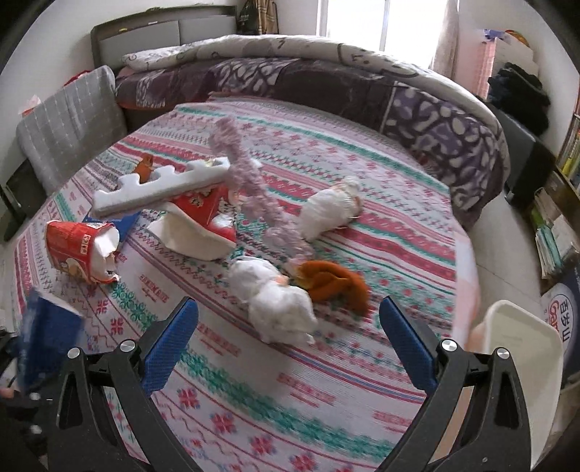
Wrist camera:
[request] What's the distance to the white roll at <330, 206> from the camera position?
[reply] 186 millimetres
[request] How much more depth does the purple quilt at <435, 119> have than the orange scrap at <334, 283>?
[reply] 179 millimetres
[request] Give an estimate of the distance between the white roll at <330, 206> and the red-and-white wrapper at <199, 224>.
[reply] 106 millimetres
[request] Tell me the distance from the viewpoint to the red-and-white wrapper at <199, 224>.
[reply] 152 millimetres
[request] Which is nearer to us in this shot, the striped bedspread at <363, 381> or the pink fuzzy strip at <254, 192>?
[reply] the striped bedspread
[request] What's nearer the camera in this picture, the spot at <371, 310> or the white foam strip at <160, 184>?
[reply] the white foam strip at <160, 184>
[request] what depth is the crumpled white paper wad at <279, 301> at
[reply] 121 millimetres
